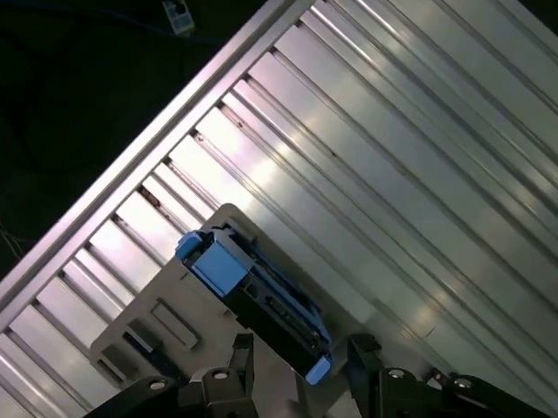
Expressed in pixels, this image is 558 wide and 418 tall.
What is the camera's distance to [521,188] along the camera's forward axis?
368 mm

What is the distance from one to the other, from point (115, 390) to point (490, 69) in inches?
20.27

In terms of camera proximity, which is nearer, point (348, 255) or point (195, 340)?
point (195, 340)

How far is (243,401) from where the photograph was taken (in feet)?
0.32

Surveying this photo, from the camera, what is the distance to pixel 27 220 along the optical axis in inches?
47.43

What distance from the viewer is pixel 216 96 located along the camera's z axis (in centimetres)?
37.0

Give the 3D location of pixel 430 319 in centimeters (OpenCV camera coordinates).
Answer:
(15.6, 11.4, 36.1)

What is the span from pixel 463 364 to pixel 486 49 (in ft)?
1.09

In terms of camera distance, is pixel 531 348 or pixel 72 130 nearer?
pixel 531 348

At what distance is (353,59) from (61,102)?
1.19m

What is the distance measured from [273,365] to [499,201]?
0.29 metres

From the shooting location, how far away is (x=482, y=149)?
1.214 feet

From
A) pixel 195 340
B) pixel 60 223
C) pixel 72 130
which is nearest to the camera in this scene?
pixel 195 340

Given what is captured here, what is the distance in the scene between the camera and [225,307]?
1.117ft

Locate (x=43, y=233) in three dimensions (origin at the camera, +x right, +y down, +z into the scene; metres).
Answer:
(-0.809, 0.086, 1.203)

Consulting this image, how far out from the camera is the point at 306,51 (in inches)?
14.72

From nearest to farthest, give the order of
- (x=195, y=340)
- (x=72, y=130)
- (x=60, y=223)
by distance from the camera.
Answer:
1. (x=195, y=340)
2. (x=60, y=223)
3. (x=72, y=130)

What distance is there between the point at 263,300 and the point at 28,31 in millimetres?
1473

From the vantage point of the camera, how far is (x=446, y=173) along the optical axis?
1.209ft

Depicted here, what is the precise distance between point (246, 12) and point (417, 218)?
1.14 metres

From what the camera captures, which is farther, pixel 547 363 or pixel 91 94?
pixel 91 94

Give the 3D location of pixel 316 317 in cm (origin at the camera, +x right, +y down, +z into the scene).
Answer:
(2.9, 8.3, 26.8)

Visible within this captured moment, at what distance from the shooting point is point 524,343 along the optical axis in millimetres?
361
